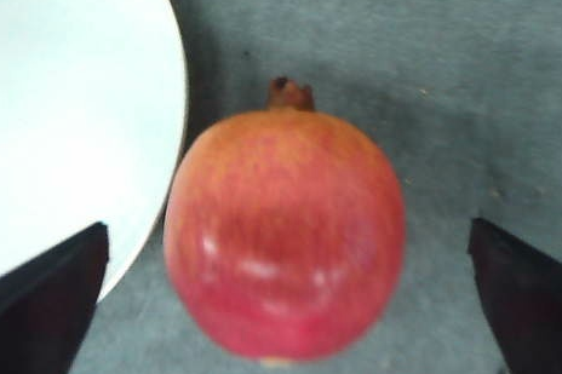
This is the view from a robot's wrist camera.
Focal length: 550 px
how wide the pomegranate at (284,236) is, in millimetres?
About 73 millimetres.
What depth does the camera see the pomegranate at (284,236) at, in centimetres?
About 14.4 centimetres.
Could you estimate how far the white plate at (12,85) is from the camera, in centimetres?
About 24.8 centimetres.
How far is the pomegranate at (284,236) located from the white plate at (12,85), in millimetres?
About 167 millimetres.
